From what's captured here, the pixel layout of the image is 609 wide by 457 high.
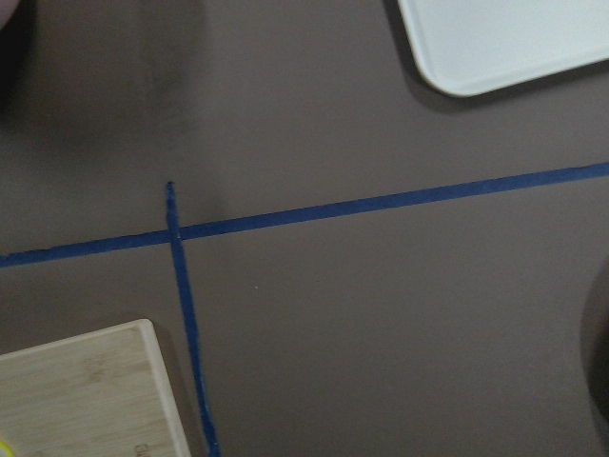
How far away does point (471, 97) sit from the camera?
1.071 feet

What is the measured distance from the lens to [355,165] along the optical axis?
330 millimetres

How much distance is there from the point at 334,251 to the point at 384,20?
176 mm

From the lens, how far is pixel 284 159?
1.090 feet

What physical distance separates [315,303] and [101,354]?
0.161 metres

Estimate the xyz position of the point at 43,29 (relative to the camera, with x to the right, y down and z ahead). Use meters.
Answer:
(-0.202, -0.155, 0.339)

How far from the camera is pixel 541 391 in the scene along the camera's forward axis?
325 millimetres

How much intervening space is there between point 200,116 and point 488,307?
0.846 ft

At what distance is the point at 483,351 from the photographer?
327mm

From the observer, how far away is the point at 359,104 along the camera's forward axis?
1.082 feet

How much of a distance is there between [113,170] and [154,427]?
0.632ft

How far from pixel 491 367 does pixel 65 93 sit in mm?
382

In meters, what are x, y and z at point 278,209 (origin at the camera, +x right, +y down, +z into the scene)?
(-0.020, -0.016, 0.333)

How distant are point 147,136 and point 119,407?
0.661ft

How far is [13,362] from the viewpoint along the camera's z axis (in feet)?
1.071

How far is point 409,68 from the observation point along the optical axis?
32.8cm

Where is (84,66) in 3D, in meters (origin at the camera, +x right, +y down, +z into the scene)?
(-0.169, -0.126, 0.338)

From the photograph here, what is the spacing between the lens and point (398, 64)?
329mm
